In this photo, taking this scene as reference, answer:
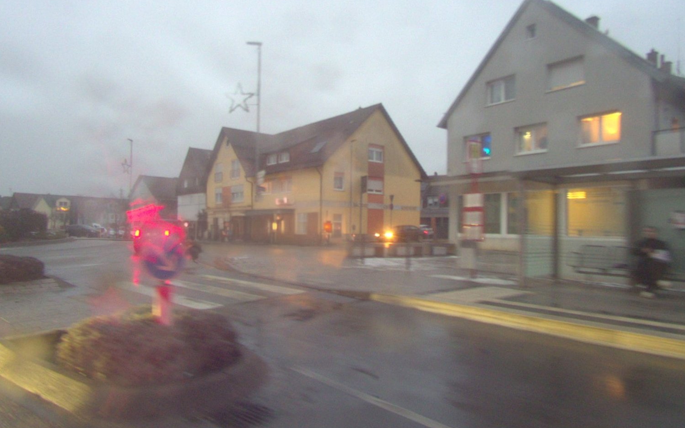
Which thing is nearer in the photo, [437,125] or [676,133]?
[676,133]

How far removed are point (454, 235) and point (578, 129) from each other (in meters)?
8.34

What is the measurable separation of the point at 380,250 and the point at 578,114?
38.4 ft

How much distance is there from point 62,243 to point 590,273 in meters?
21.2

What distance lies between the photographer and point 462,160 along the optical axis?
2621 cm

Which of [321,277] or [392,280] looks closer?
[392,280]

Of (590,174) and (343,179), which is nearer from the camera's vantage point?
(590,174)

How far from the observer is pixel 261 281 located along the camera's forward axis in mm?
10264

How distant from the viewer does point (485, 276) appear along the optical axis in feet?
34.1

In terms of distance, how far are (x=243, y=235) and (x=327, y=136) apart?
16.1 meters

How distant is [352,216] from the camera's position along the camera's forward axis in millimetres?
39397

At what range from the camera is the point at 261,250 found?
18340 millimetres

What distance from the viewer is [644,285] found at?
342 inches

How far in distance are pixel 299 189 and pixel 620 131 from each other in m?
25.2

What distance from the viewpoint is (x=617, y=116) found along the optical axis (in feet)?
67.5

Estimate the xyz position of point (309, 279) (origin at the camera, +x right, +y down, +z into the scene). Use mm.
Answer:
(-770, 1466, 10480)

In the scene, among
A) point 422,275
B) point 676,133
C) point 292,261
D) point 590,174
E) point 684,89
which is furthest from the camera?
point 684,89

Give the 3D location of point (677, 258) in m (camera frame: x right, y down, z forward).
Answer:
(6.01, 0.78, 8.60)

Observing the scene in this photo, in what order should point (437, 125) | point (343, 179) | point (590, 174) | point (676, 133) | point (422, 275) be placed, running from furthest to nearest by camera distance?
point (343, 179), point (437, 125), point (676, 133), point (422, 275), point (590, 174)

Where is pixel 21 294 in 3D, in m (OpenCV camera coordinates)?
(-5.99, 1.45, 8.18)

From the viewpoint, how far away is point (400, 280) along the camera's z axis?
32.2 feet

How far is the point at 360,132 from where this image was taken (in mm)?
40232

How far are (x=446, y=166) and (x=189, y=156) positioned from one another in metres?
43.3
